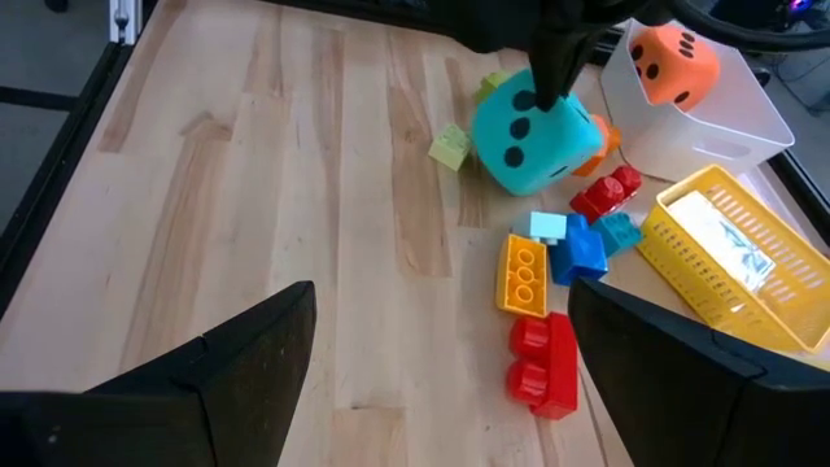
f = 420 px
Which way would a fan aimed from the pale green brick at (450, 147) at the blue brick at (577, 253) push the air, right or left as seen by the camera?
right
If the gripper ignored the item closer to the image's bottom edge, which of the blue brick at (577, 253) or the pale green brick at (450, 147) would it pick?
the pale green brick
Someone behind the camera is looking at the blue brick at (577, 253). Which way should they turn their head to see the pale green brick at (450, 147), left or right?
left
